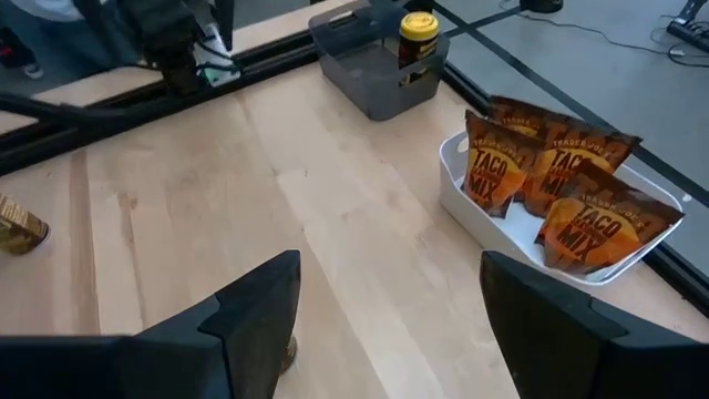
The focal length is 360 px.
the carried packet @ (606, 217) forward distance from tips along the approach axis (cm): 18.4
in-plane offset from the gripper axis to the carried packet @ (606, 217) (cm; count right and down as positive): 20.3, 6.5
